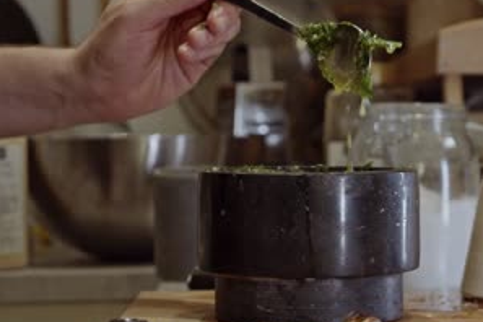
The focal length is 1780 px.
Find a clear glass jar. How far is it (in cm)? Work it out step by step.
Location: (438, 187)
Edges: (415, 103), (451, 309)
Span in pixels = √((451 - 415)² + (309 - 103)²) = 209 px
Actual span ≈ 20.5 cm
Depth = focal length × actual span / span in pixels = 1780 × 20.5 / 209 = 174.6 cm
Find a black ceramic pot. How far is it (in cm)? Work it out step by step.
Location: (308, 243)
Edges: (199, 246), (418, 241)
Span in pixels = √((418 - 199)² + (246 - 241)²) = 219 px
Actual span ≈ 16.7 cm
Depth = focal length × actual span / span in pixels = 1780 × 16.7 / 219 = 135.7 cm
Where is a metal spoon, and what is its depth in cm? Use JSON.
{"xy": [342, 34], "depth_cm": 146.2}
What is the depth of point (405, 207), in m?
1.389
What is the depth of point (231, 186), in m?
1.364
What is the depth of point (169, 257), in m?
1.902
